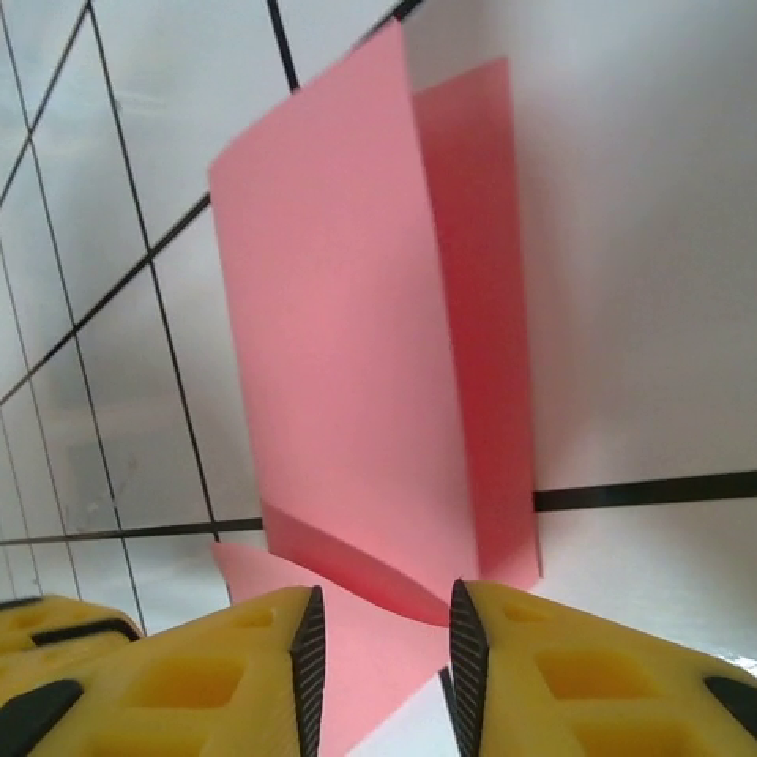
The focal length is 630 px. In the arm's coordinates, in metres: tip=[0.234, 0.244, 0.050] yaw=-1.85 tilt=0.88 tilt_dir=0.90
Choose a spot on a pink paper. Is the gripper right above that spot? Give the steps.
Pink paper: pixel (384, 655)
Where the gripper would land: (541, 540)
Offset right in the picture ~ -0.045 m
Offset up in the picture ~ -0.045 m
Picture right, in the arm's axes = (cos(yaw), sin(yaw)) = (cos(-1.85), sin(-1.85)) = (-0.276, -0.961)
Picture up, in the arm's axes = (-sin(yaw), cos(yaw)) = (0.961, -0.276)
Move = offset right * picture right + offset up * picture up = -0.045 * (-0.276, -0.961) + (-0.045) * (0.961, -0.276) = (-0.031, 0.056) m
Goal = tip + move = (0.234, 0.244) + (-0.031, 0.056) = (0.203, 0.300) m
Length of the move = sqrt((-0.031)**2 + 0.056**2) = 0.064 m
Lined up (within 0.02 m)? 0.064 >= 0.02, so no
